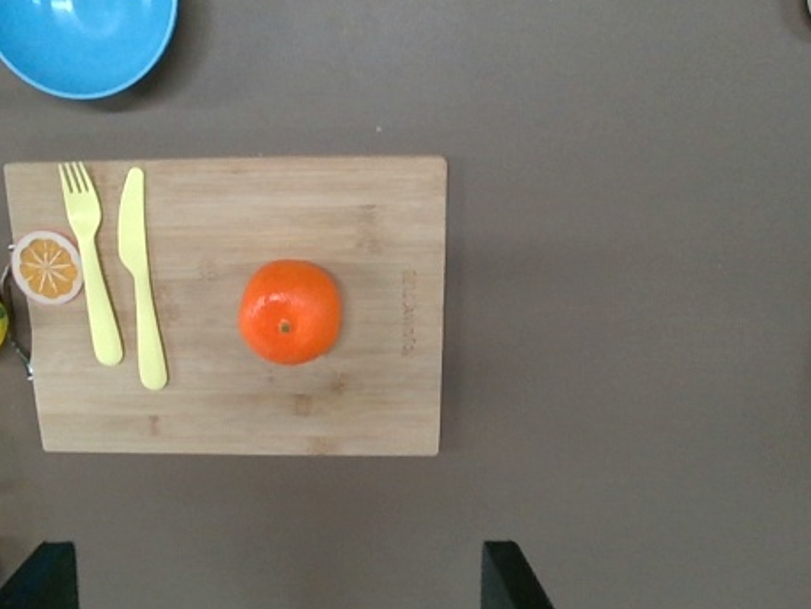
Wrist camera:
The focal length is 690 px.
**Question:** which way does the orange at x=290, y=320 move in the image to get to the cutting board at x=364, y=217, up or down?
**Answer:** up

**Question:** Would you say the gripper sits to the left of the cutting board at x=364, y=217? True or false?
**Answer:** True.

